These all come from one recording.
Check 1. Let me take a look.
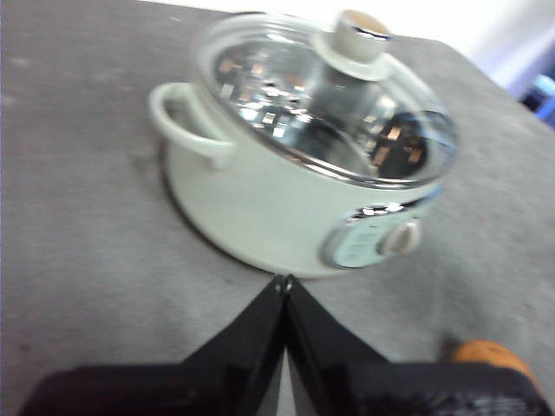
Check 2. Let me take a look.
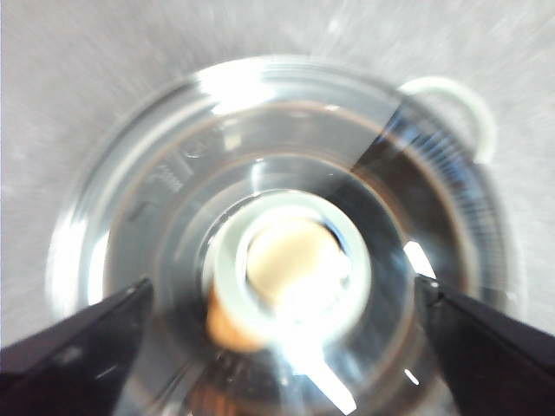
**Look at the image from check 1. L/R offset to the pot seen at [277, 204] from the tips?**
For the fingers to line up with the pot seen at [277, 204], the hand should shift 0.2 inches to the left.

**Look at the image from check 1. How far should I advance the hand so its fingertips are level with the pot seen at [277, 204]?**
Along the gripper's pointing direction, the pot seen at [277, 204] lies ahead of the fingertips by 6.0 inches.

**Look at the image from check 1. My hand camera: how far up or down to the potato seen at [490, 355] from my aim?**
Viewed through the wrist-mounted camera, the potato seen at [490, 355] is displaced vertically from the gripper's boresight by 6.5 inches down.

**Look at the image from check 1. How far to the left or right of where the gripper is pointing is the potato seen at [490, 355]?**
Seen from the wrist camera, the potato seen at [490, 355] is offset from the fingertips by 6.9 inches to the right.

